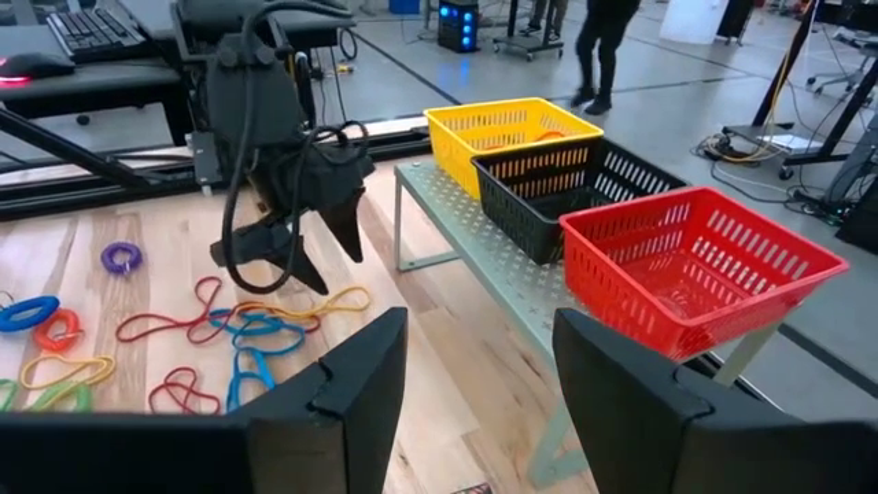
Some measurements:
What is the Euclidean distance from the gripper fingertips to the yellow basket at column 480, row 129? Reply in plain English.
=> The gap between the jaw tips and the yellow basket at column 480, row 129 is about 422 mm.
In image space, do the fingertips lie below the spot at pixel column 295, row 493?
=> No.
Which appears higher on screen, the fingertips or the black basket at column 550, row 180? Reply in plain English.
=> The black basket at column 550, row 180 is higher in the photo.
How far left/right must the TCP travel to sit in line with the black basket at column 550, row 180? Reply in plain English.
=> To line the gripper up with the black basket at column 550, row 180, it needs to move 96 mm to the right.
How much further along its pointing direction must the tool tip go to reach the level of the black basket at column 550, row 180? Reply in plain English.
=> Looking down the gripper's axis, the fingertips are behind the black basket at column 550, row 180 by 336 mm.
